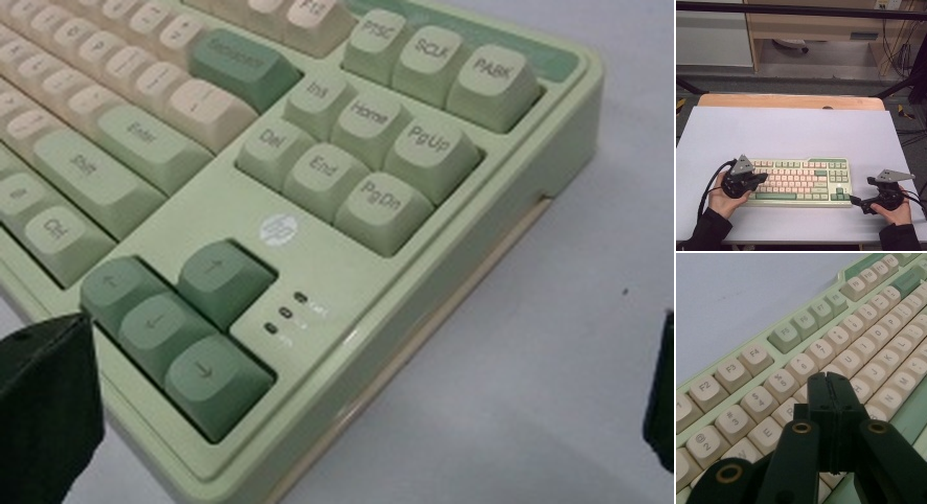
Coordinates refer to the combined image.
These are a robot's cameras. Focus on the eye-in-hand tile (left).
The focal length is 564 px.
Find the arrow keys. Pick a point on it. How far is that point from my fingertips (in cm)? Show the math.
Where the fingertips would meet: pixel (363, 323), depth: about 11.2 cm
Arrow keys: pixel (179, 323), depth: about 12.6 cm
Ahead = object depth - fingertip depth = 12.6 - 11.2 = 1.4 cm
Right of the fingertips: about -4.0 cm
Down from the fingertips: about 0.1 cm
Straight-line distance = sqrt(ahead^2 + right^2 + down^2) = sqrt(1.4^2 + (-4.0)^2 + 0.1^2) = 4.2 cm
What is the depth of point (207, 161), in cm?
16.1
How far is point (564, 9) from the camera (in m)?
0.21
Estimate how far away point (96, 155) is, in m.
0.17
